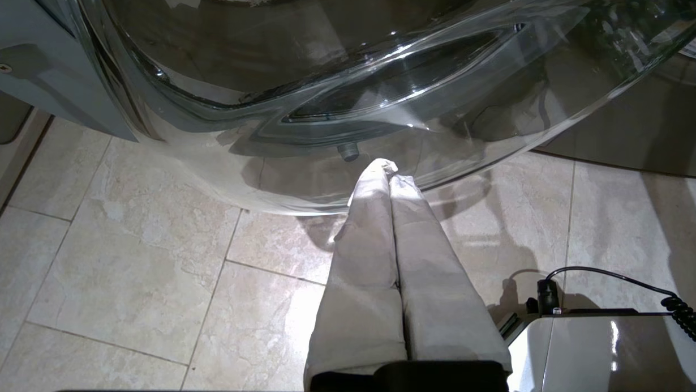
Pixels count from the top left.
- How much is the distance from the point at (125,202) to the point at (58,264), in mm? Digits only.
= 174
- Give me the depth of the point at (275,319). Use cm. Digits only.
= 70.4
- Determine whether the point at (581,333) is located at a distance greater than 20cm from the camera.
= Yes
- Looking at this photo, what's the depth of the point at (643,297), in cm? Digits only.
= 70.1
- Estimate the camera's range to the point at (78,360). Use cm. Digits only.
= 69.2
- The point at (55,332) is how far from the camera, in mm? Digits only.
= 709
